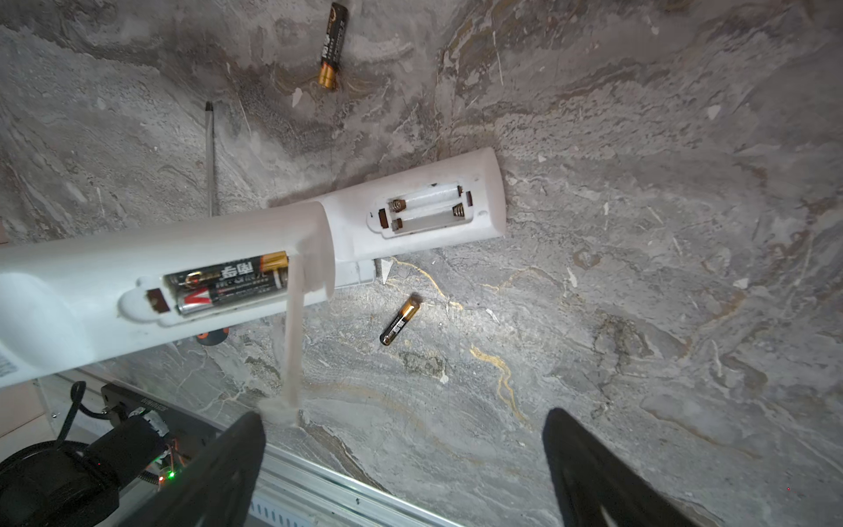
how far to the held remote at (90, 274) from gripper tips in each direction
11.0 cm to the left, 3.5 cm up and 3.2 cm forward

For the hand to aim right at the empty remote at (433, 201), up or down according to its camera?
Up

Is the gripper going to be short of the empty remote at (433, 201) even after moving 7.9 cm in the direction it points? Answer yes or no.
Yes

How far does the empty remote at (433, 201) sit to either side of the jaws?
2.2 cm to the right

